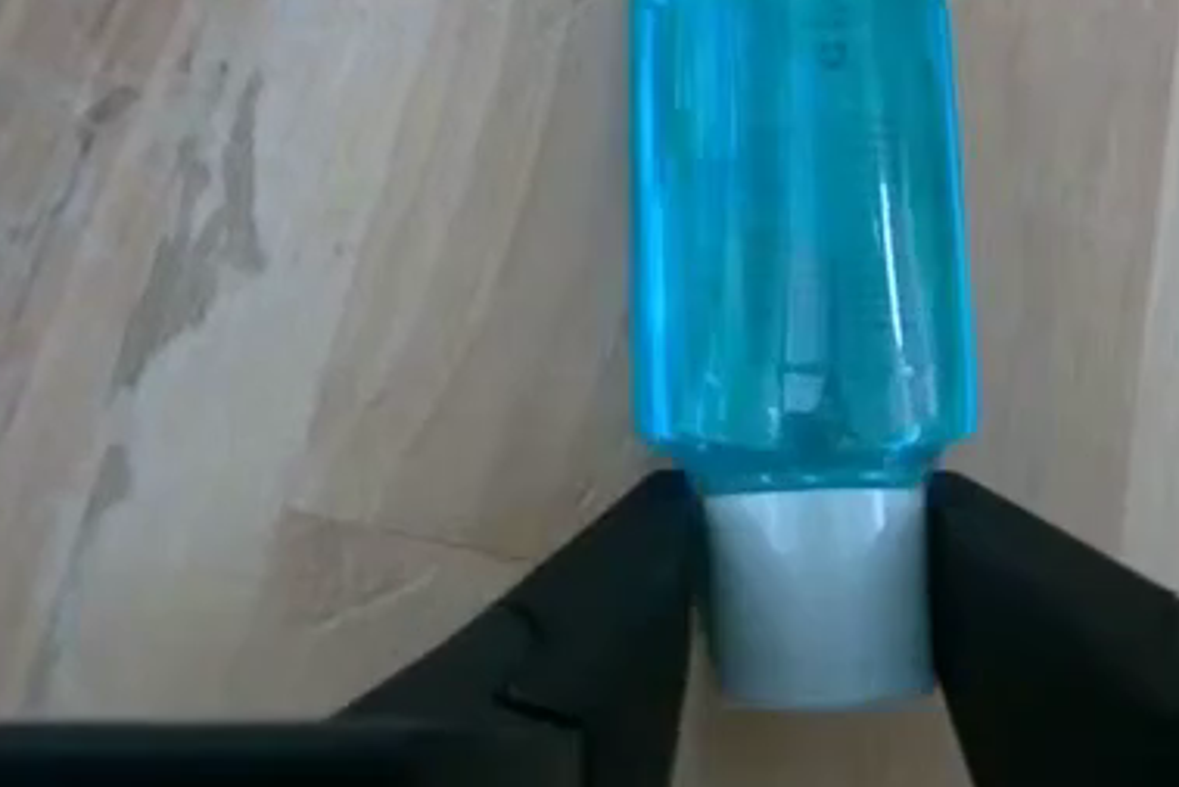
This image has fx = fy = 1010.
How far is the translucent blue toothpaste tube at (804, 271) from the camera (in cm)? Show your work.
Real span ≈ 3.3 cm
Opposite edges: (637, 274), (967, 270)
Span in the image = √((967 - 637)² + (274 - 270)²) = 330 px
Distance = focal length · real span / span in the image = 1010 · 3.3 / 330 = 10.1 cm
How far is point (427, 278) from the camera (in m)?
0.11
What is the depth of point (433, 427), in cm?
10.4
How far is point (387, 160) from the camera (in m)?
0.11
